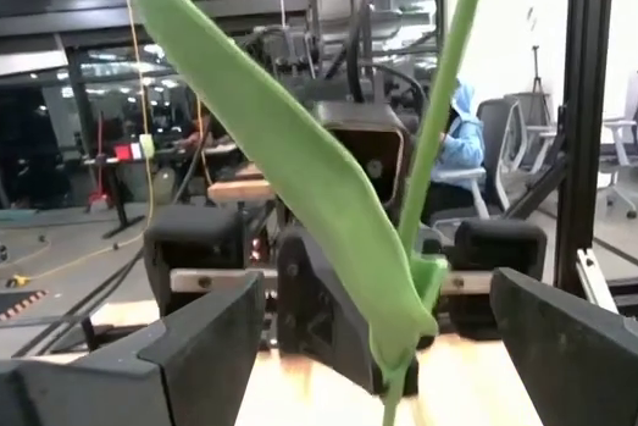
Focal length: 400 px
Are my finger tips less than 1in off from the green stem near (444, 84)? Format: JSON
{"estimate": false}
